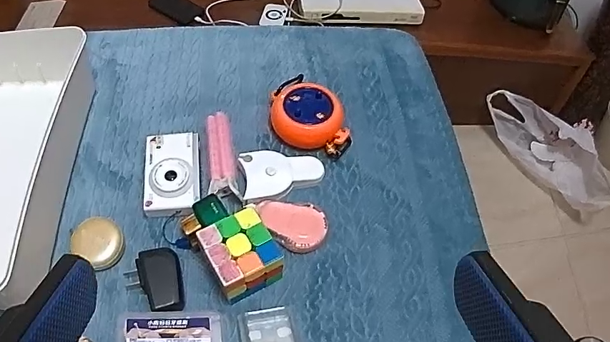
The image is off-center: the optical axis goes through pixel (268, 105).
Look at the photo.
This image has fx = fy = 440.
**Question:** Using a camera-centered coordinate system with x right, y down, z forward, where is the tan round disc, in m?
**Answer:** (-0.167, 0.101, 0.377)

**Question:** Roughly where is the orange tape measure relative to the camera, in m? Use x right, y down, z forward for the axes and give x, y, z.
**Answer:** (0.031, -0.013, 0.451)

